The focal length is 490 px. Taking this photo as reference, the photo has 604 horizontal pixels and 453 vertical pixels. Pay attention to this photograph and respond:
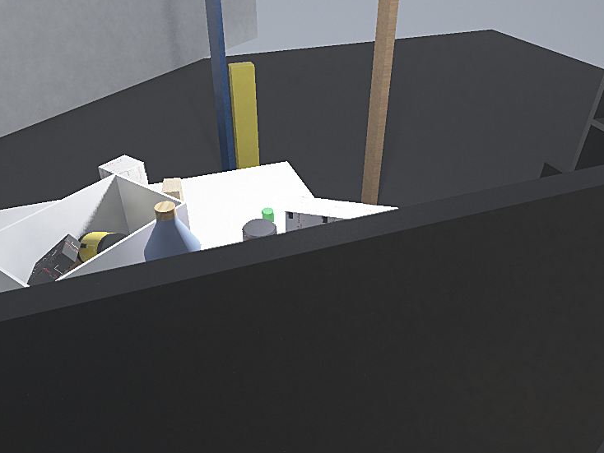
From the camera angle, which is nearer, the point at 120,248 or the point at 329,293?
the point at 329,293

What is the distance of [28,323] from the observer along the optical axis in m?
0.213

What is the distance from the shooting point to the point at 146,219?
1008 mm

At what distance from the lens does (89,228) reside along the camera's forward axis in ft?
3.221

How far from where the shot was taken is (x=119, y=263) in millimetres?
818

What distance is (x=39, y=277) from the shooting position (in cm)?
82.6

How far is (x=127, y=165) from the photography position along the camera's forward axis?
1087 mm

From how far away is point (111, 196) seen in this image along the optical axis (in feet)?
3.290

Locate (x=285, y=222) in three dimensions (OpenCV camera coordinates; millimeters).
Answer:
(-27, -7, 808)

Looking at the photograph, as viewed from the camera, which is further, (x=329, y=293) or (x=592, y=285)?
(x=592, y=285)

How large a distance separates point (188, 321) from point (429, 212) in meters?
0.144

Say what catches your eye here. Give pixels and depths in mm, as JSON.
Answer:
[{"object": "box", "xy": [55, 261], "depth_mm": 820}]

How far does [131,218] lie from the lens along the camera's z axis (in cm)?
104.1

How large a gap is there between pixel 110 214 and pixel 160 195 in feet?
0.501

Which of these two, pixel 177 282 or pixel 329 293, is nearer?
pixel 177 282

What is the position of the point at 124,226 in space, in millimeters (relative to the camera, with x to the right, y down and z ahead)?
(-384, 0, 1058)

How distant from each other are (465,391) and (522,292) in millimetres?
101

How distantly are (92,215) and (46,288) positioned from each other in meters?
0.813
